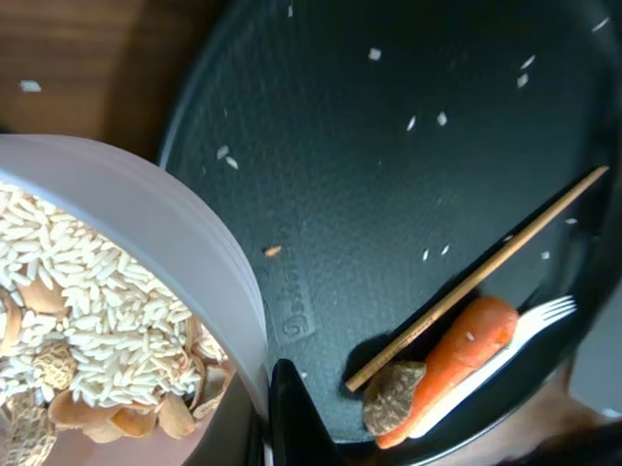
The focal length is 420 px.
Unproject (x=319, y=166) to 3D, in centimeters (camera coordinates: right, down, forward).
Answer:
(0.4, -3.5, 22.4)

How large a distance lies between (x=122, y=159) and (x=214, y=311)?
0.05m

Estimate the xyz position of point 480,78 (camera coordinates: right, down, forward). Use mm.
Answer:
(96, -89, 251)

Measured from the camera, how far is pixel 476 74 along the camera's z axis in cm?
24.8

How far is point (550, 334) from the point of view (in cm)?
35.7

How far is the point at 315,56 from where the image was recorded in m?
0.20

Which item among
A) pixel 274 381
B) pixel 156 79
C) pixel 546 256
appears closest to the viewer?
pixel 274 381

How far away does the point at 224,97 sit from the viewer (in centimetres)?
19.1

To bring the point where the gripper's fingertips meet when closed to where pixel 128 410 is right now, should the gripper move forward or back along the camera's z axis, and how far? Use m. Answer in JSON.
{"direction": "forward", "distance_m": 0.031}

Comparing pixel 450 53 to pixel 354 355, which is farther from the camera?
pixel 354 355

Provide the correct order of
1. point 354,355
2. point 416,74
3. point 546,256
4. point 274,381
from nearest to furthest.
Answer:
point 274,381
point 416,74
point 354,355
point 546,256

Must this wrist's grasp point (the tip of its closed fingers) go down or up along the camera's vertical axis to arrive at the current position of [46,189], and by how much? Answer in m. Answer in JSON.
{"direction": "up", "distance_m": 0.042}

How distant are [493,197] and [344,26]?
0.15m

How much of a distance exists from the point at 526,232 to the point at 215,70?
0.792 ft

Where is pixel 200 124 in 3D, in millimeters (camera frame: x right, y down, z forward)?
(-51, -50, 189)

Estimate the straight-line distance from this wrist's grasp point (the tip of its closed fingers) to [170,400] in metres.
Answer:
0.05

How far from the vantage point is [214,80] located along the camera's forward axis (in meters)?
0.19

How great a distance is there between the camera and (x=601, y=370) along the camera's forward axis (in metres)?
0.39

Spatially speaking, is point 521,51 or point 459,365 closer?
point 521,51

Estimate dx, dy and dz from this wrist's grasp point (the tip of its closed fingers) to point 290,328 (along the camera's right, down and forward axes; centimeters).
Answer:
(-0.2, 2.3, 15.5)

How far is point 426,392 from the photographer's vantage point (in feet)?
0.96

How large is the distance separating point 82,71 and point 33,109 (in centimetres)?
2.5

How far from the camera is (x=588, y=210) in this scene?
1.093ft

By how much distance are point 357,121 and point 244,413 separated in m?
0.18

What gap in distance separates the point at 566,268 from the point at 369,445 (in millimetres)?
205

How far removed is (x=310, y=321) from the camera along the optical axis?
255mm

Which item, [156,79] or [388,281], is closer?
[156,79]
